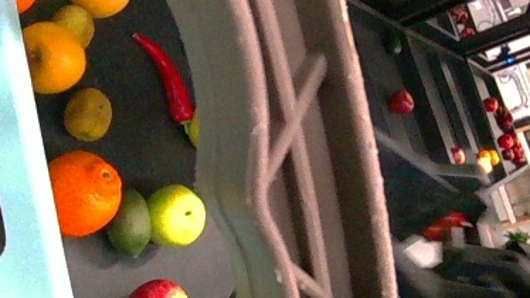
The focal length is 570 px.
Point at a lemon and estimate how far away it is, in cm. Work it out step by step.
Location: (87, 114)
Edge pixels: (87, 88), (87, 141)
Apparent span = 141 - 88 = 53 px
Real span ≈ 6.1 cm
Depth = focal length × real span / apparent span = 570 × 6.1 / 53 = 65.6 cm
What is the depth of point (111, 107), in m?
0.71
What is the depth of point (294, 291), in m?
0.06
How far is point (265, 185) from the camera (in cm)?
6.2
